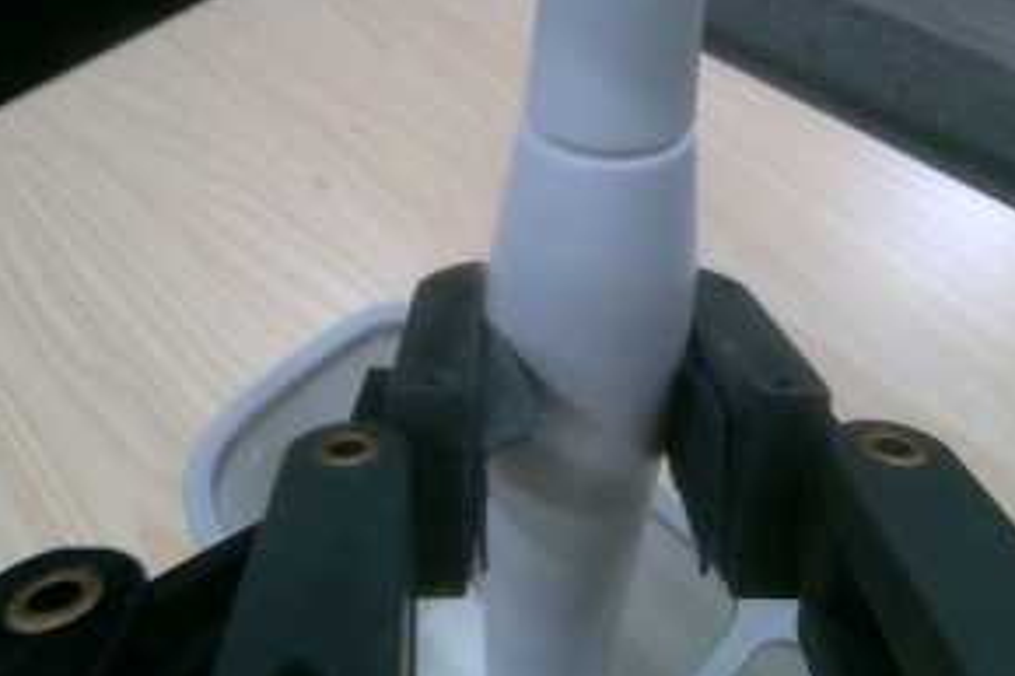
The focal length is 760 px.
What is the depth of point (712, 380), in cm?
8.4
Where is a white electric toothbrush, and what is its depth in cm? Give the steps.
Location: (593, 236)
Opposite edges: (492, 267), (695, 277)
Apparent size = sqrt((695 - 492)^2 + (277 - 267)^2) = 203 px
True size: about 2.2 cm
Distance from the camera = focal length * true size / apparent size = 760 * 2.2 / 203 = 8.2 cm
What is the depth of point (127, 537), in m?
0.277
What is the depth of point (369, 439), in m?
0.071
